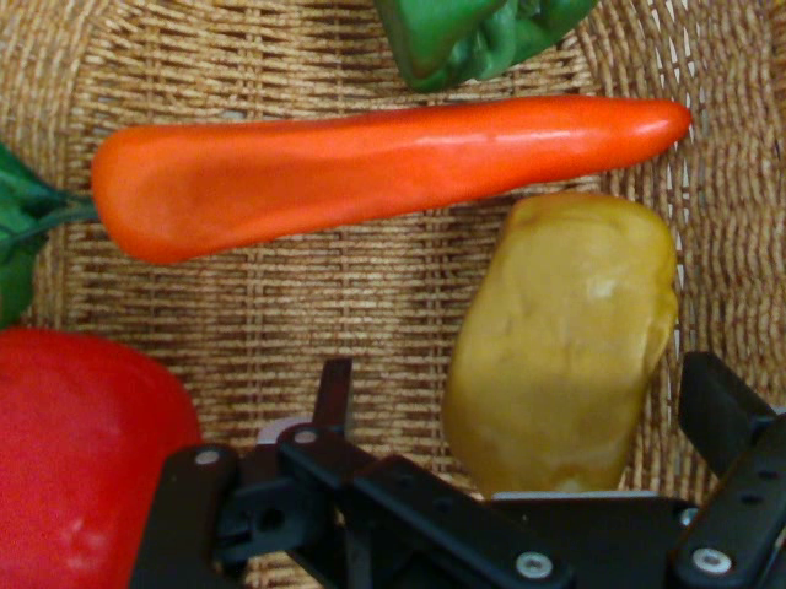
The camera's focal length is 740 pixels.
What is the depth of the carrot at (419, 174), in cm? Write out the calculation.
True span ≈ 16.3 cm
Edges: (95, 199), (648, 158)
Apparent span = √((648 - 95)² + (199 - 158)²) = 555 px
Distance = focal length × true span / apparent span = 740 × 16.3 / 555 = 21.7 cm
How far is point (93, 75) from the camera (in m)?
0.251
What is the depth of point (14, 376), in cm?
18.6
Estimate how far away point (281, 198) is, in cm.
21.5
